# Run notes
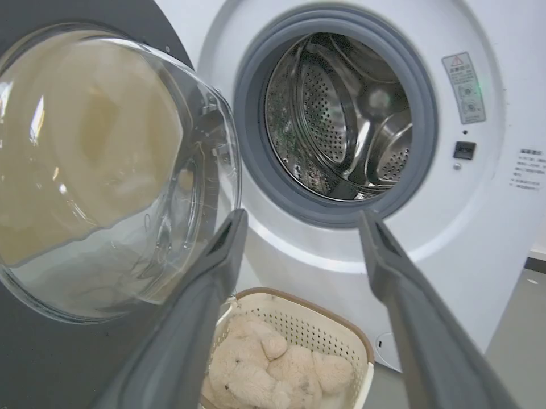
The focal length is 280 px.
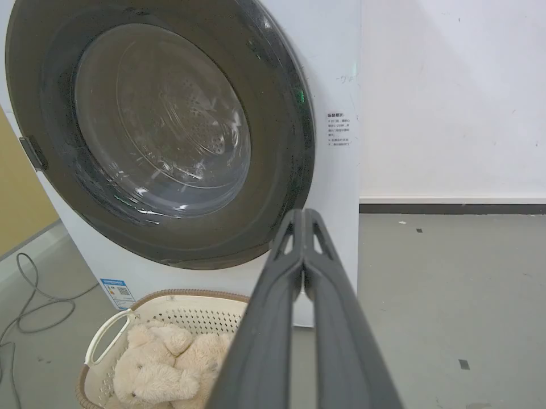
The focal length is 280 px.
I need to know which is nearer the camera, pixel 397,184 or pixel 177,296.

pixel 177,296

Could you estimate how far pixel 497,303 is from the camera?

about 60.9 centimeters

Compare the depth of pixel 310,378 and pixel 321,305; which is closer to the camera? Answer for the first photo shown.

pixel 310,378

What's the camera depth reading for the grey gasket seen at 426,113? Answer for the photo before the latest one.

about 32.5 centimeters

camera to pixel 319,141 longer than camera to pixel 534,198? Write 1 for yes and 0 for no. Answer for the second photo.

0

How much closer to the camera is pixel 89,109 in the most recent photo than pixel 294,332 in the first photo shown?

10.6 centimeters

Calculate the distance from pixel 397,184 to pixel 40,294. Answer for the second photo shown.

about 119.5 centimeters

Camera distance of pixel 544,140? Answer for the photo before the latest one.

about 25.6 centimeters

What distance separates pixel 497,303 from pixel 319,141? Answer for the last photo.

about 61.7 centimeters

